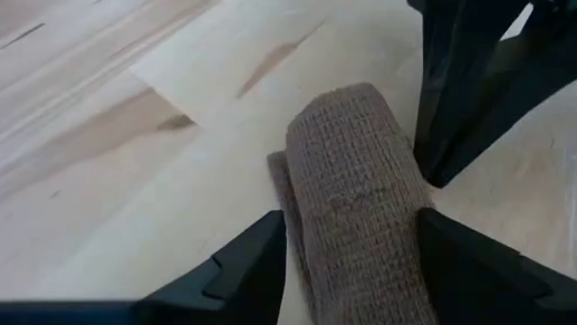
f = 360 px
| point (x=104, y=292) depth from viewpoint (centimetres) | 11.9 |
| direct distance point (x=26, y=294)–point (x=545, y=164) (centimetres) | 21.2 |
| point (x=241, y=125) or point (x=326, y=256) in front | point (x=326, y=256) |
